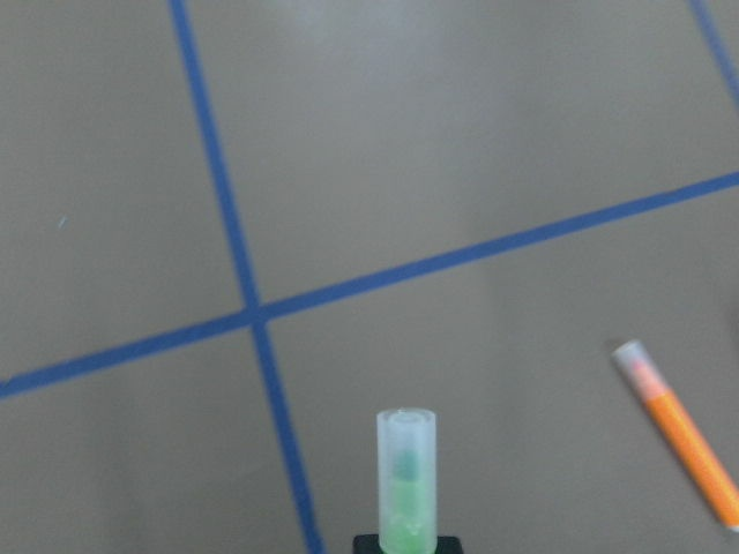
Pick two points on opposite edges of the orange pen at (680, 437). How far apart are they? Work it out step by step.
Real size ≈ 2.1 cm
Edges: (671, 444), (697, 427)
Size in the image = √((697 - 671)² + (444 - 427)²) = 31 px
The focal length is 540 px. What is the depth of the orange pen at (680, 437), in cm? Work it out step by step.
Distance from the camera = focal length × real size / size in the image = 540 × 2.1 / 31 = 36.6 cm
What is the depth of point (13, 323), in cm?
29.9
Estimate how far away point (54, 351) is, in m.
0.300
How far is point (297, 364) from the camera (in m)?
0.321
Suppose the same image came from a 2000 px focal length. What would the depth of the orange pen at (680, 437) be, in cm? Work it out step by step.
Distance from the camera = focal length × real size / size in the image = 2000 × 2.1 / 31 = 135.5 cm
